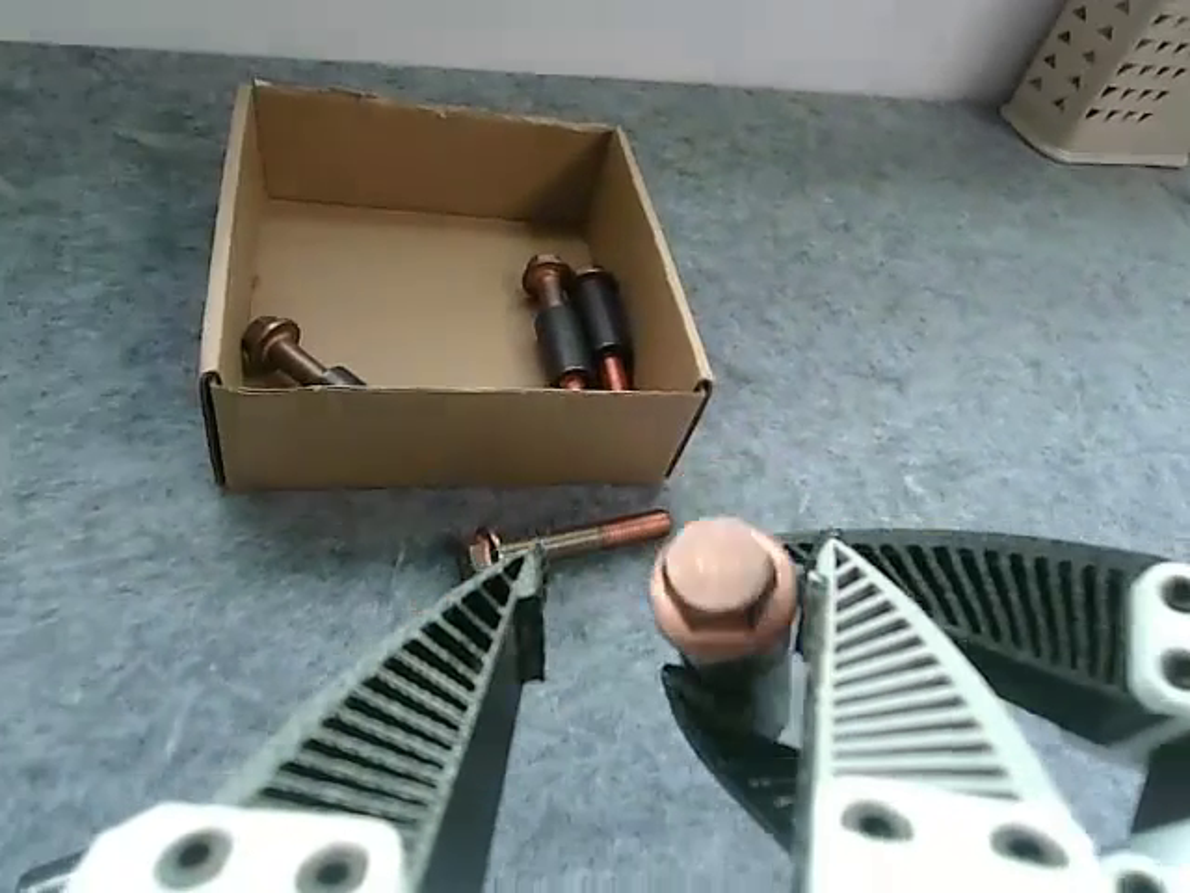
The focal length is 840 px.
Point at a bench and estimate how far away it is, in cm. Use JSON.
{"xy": [967, 373], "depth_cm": 39.1}
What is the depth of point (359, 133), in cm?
33.2
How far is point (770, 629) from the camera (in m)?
0.12
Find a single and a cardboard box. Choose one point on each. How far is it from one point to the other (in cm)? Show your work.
Single: at (289, 352), depth ~ 28.0 cm
Cardboard box: at (449, 434), depth ~ 25.9 cm
Gap in the image plane ~ 6.3 cm
Depth gap = 28.0 - 25.9 = 2.1 cm
Total distance = sqrt(gap in the image plane**2 + depth gap**2) = sqrt(6.3**2 + 2.1**2) = 6.6 cm
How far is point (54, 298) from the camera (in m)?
0.29
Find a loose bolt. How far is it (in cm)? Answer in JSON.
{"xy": [568, 540], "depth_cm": 27.0}
